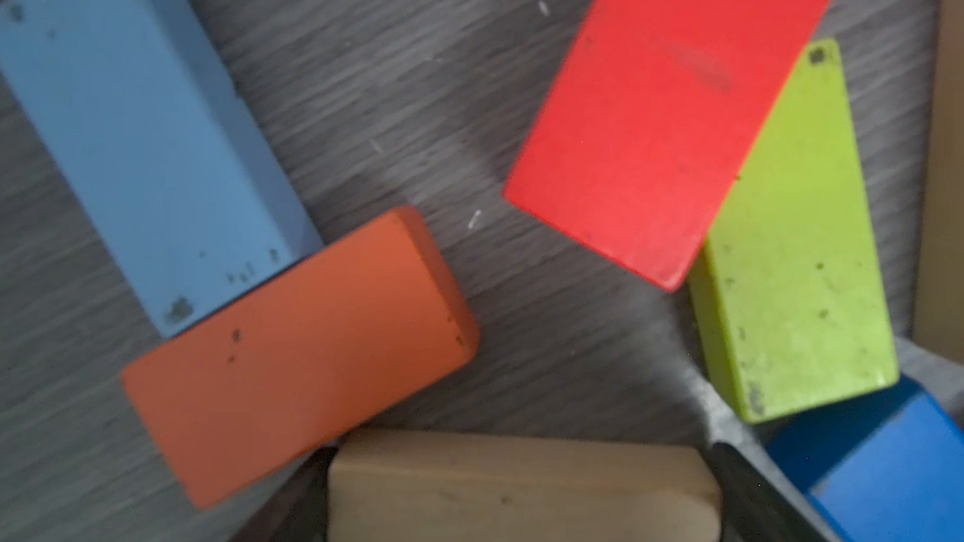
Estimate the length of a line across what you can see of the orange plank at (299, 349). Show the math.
Physical size ≈ 2.9 cm
Edges: (262, 284), (346, 432)
Size in pixels = √((346 − 262)² + (432 − 284)²) = 170 px
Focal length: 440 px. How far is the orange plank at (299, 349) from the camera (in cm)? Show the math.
Distance = focal length × physical size / size in pixels = 440 × 2.9 / 170 = 7.5 cm
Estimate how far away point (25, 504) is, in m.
0.099
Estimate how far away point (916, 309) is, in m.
0.094
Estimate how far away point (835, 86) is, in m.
0.076
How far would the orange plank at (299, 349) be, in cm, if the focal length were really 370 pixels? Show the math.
Distance = focal length × physical size / size in pixels = 370 × 2.9 / 170 = 6.3 cm
